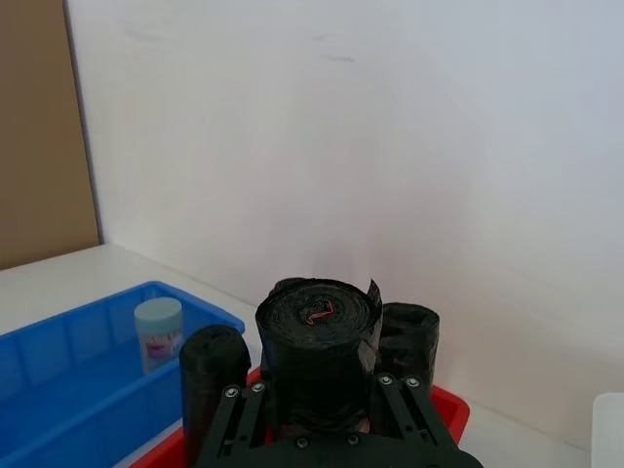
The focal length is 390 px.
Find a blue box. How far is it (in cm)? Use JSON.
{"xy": [104, 419], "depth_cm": 30.7}
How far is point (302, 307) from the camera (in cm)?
13.9
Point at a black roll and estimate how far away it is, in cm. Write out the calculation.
Position in the image: (319, 326)
Edges: (264, 353), (375, 358)
Size in the image = √((375 − 264)² + (358 − 353)²) = 111 px
True size ≈ 3.9 cm
Depth = focal length × true size / size in the image = 390 × 3.9 / 111 = 13.7 cm
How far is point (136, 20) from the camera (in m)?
0.594
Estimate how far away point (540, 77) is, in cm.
31.5
